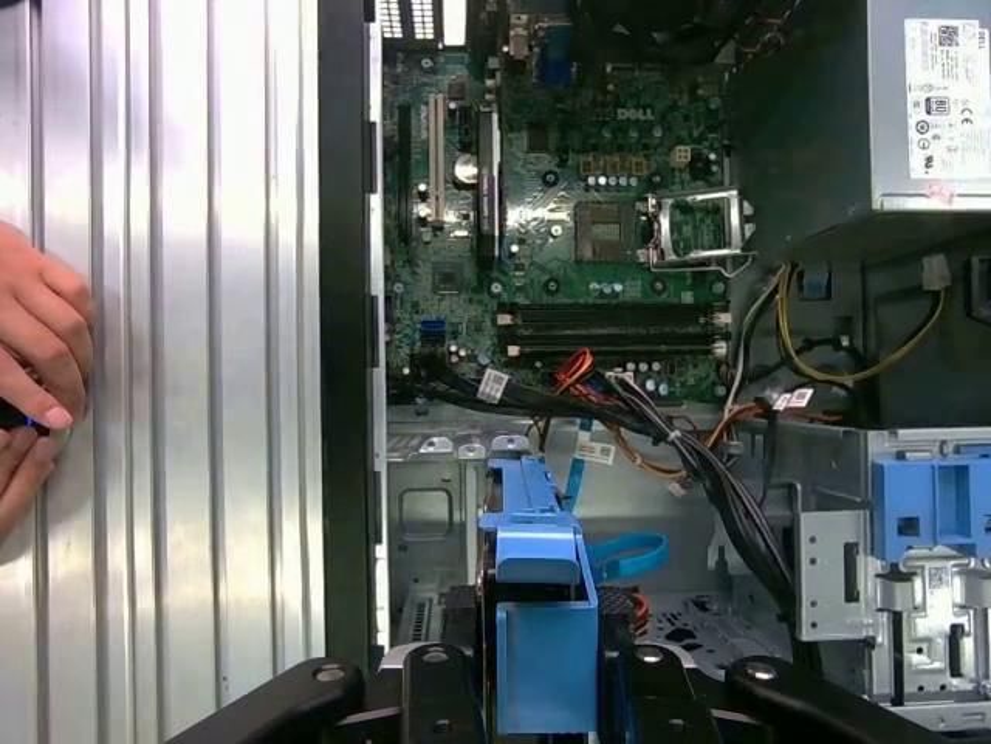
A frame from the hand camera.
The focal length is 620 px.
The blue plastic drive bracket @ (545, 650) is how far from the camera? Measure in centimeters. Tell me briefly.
12.5 cm, roughly.

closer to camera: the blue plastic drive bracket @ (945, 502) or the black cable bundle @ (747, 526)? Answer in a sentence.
It looks like the blue plastic drive bracket is nearer.

